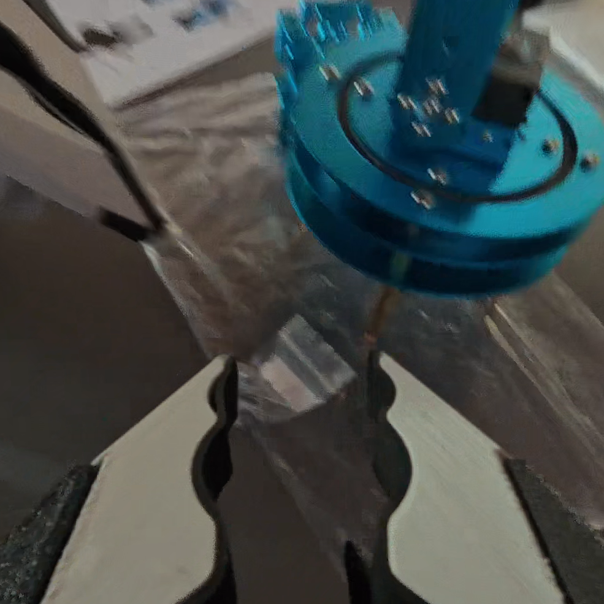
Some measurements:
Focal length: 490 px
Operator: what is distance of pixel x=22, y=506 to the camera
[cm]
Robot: 16.3 centimetres
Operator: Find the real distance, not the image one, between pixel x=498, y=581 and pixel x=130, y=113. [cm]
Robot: 30.9 centimetres
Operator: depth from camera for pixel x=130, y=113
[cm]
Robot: 31.0 centimetres
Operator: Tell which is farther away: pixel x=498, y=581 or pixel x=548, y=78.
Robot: pixel x=548, y=78
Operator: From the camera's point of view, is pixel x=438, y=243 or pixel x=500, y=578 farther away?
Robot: pixel x=438, y=243
